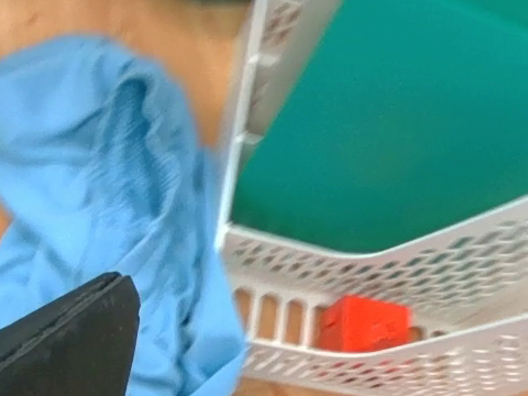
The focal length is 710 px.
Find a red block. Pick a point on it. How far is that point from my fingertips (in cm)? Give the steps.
Where the fingertips would meet: pixel (349, 292), depth: about 14.9 cm
Red block: pixel (364, 321), depth: about 56.6 cm
Forward = object depth - fingertip depth = 56.6 - 14.9 = 41.7 cm
Right of the fingertips: about 1.0 cm
Down from the fingertips: about 7.1 cm
Distance = sqrt(forward^2 + right^2 + down^2) = sqrt(41.7^2 + 1.0^2 + 7.1^2) = 42.3 cm
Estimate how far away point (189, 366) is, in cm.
48.9
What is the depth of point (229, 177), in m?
0.543
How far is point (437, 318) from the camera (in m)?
0.656
